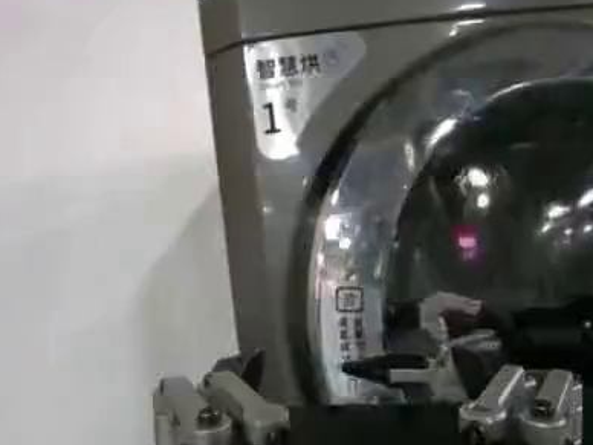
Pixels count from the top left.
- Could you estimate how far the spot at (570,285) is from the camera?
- It's 0.491 m away.
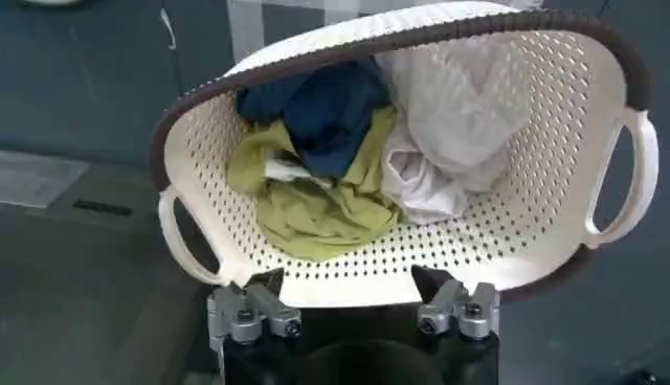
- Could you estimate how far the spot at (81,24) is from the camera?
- It's 0.318 m away.
